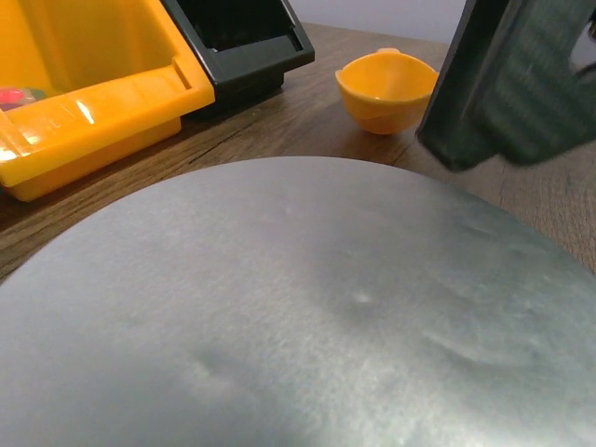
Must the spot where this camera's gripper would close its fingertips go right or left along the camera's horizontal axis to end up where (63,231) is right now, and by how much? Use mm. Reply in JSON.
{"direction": "left", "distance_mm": 99}

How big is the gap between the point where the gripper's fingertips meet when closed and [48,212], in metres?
0.140

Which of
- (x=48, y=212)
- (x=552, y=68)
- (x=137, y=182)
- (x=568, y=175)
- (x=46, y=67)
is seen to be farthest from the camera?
(x=46, y=67)

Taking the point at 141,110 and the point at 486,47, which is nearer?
the point at 486,47

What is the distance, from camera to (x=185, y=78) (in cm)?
20.3

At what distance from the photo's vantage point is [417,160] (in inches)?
8.68

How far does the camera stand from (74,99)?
0.170 m

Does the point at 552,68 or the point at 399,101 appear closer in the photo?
the point at 552,68

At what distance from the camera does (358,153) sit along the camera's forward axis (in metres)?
0.224

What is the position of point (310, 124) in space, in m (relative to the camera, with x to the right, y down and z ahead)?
(0.006, -0.071, 0.254)

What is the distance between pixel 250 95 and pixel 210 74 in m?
0.067

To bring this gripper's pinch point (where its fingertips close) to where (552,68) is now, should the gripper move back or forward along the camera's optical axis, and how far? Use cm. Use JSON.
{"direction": "back", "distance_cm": 3.8}

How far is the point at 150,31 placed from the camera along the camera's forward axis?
0.207 metres

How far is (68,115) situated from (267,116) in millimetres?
130

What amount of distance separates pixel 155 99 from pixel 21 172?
74mm

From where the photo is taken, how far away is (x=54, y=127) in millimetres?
160

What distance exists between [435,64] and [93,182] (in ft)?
1.137

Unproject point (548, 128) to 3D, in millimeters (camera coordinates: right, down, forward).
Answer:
(41, -17, 61)

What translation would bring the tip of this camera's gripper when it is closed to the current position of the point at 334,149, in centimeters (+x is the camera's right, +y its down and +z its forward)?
(2.0, -8.2, 13.1)

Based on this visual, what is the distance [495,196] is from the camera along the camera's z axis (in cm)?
19.4

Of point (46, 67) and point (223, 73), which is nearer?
point (223, 73)

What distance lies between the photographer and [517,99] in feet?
0.198

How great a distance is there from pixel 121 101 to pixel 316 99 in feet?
0.513

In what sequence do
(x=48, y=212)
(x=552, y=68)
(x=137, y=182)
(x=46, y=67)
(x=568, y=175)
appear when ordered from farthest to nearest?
(x=46, y=67) > (x=568, y=175) > (x=137, y=182) > (x=48, y=212) > (x=552, y=68)

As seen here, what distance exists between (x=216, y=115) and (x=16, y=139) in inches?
5.14

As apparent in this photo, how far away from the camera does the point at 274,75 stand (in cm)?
26.4

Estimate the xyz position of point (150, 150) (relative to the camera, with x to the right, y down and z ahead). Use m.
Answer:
(-0.090, -0.045, 0.216)
